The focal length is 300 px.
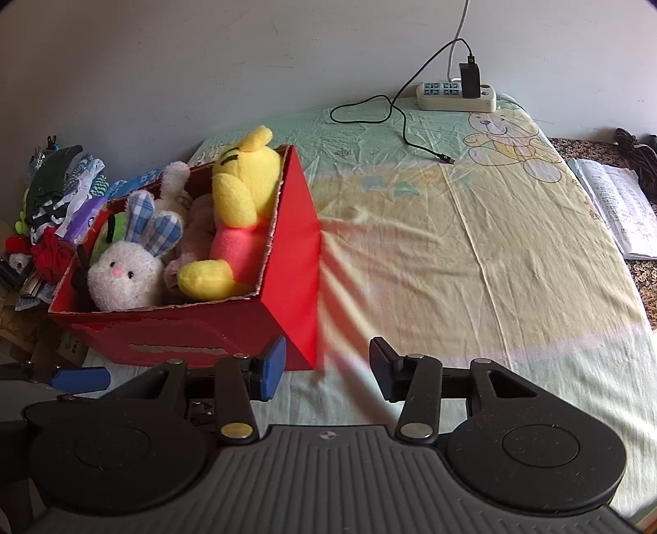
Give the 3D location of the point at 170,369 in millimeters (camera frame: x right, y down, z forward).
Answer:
(-48, 31, 80)

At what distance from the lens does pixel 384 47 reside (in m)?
0.52

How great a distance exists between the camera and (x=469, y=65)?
44.4cm

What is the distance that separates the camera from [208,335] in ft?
0.74

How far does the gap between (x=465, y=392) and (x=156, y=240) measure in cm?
25.9

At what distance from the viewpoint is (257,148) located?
246 millimetres

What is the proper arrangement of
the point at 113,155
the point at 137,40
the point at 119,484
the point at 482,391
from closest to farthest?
the point at 119,484 < the point at 482,391 < the point at 137,40 < the point at 113,155

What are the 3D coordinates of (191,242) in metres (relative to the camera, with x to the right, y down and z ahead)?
(-0.126, -0.022, 0.260)

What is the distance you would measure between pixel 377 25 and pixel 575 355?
0.65 metres

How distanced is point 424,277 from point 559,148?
0.64 metres

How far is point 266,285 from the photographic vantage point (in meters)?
0.20

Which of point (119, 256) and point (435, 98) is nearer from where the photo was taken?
point (119, 256)

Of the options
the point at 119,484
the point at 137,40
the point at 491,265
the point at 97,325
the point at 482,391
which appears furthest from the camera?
the point at 137,40

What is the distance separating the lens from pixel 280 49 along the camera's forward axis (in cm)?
53.7

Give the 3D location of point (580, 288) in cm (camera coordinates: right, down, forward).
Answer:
(27.9, 2.5, 25.4)

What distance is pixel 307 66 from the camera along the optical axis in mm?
569

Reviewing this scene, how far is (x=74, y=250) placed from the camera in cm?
54.4

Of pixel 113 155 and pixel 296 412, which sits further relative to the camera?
pixel 113 155

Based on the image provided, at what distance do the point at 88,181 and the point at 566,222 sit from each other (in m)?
1.04

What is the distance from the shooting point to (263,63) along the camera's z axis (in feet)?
1.85

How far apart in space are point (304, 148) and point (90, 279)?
17.29 inches

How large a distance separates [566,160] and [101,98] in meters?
1.25

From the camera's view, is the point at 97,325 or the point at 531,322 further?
the point at 531,322
